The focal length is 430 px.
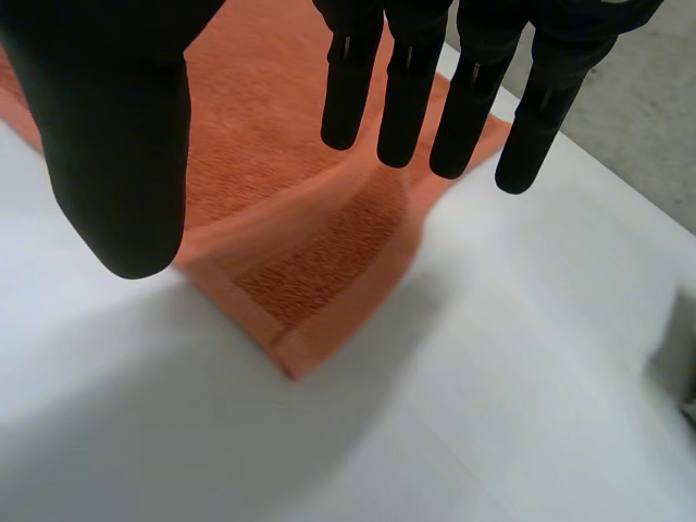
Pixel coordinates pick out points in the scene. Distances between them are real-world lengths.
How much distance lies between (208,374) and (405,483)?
7.3 centimetres

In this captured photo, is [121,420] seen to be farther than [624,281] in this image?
No

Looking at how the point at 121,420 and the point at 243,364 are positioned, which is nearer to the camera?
the point at 121,420

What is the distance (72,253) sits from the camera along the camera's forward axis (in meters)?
0.142

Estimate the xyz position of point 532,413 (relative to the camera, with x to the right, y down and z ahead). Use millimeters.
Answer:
(82, 68, 186)

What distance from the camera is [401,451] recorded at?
0.480 ft

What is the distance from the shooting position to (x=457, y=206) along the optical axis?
278 millimetres

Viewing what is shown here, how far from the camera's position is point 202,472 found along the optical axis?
11.8 centimetres

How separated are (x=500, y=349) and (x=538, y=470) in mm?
55

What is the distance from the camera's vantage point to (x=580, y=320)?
10.08 inches

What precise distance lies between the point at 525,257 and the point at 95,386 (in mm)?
246

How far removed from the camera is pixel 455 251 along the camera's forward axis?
244mm

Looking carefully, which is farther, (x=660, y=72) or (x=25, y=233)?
(x=660, y=72)

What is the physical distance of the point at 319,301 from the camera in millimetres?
175

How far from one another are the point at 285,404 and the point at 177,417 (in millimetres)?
33

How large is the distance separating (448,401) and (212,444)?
9.2 centimetres

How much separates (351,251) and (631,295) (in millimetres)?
234

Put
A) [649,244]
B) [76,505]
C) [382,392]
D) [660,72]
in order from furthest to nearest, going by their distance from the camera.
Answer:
[660,72] > [649,244] > [382,392] > [76,505]

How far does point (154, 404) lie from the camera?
0.404 feet

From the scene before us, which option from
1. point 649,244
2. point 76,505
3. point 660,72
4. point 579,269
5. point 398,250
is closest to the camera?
point 76,505

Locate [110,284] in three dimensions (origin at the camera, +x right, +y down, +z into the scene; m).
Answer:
(-0.077, 0.009, 0.141)

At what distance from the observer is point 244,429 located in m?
0.130

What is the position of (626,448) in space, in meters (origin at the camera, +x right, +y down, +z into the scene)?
(0.132, 0.089, 0.198)
